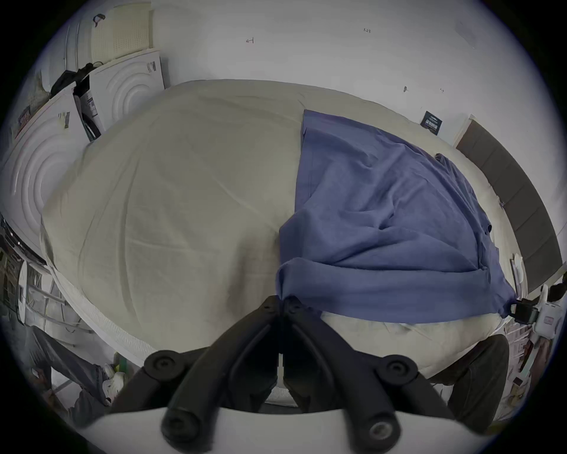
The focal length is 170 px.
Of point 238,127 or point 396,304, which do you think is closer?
point 396,304

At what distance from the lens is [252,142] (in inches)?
10.22

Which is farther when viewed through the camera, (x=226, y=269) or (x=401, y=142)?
(x=401, y=142)

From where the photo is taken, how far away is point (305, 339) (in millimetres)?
66

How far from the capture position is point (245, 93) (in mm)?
453

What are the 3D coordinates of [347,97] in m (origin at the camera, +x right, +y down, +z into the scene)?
(0.325, -0.664, 0.646)

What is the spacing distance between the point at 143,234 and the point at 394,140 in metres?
0.530

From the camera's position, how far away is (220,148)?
245 mm

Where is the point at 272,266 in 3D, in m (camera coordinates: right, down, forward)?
(-0.011, 0.037, 0.158)

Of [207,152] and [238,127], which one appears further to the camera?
[238,127]

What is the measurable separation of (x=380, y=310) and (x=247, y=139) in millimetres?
314

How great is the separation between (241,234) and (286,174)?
0.107m

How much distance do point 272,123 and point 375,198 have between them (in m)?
0.249

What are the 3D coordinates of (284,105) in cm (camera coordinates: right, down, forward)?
(0.2, -33.7, 38.5)

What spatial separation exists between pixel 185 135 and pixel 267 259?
30.7 centimetres

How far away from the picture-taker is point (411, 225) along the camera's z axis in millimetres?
196

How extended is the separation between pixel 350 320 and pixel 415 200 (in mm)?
224

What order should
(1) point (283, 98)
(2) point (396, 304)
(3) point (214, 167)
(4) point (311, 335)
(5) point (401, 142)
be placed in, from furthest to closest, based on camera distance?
(1) point (283, 98) > (5) point (401, 142) > (3) point (214, 167) > (2) point (396, 304) > (4) point (311, 335)

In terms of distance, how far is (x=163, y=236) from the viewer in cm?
15.9

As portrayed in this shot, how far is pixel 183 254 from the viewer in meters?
0.153

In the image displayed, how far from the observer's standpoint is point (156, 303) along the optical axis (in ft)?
0.403

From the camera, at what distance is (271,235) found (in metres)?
0.173

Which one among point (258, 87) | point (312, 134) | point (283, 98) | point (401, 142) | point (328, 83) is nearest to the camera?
point (312, 134)
